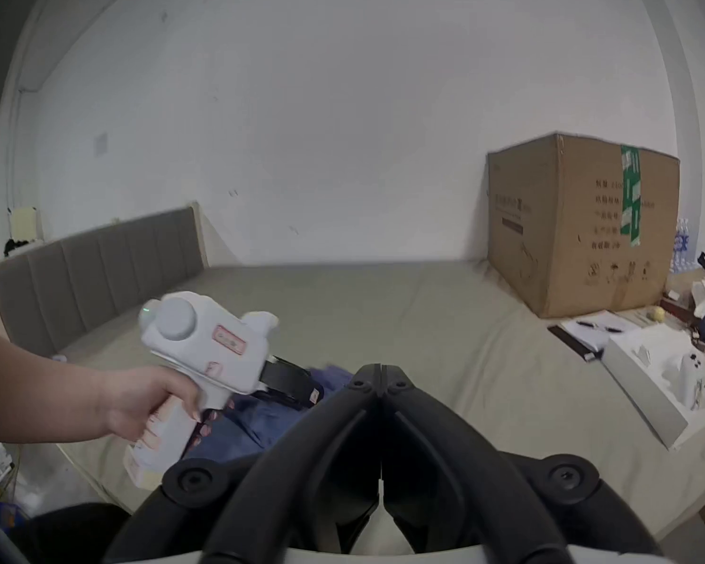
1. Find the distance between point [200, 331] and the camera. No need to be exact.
Approximately 25 centimeters.
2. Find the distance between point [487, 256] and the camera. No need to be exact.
Approximately 114 centimeters.
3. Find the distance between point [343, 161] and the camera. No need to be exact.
Approximately 114 centimeters.
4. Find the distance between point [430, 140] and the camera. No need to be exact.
Approximately 103 centimeters.
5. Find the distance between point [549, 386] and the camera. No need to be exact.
Approximately 39 centimeters.
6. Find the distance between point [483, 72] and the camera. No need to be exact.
Approximately 85 centimeters.
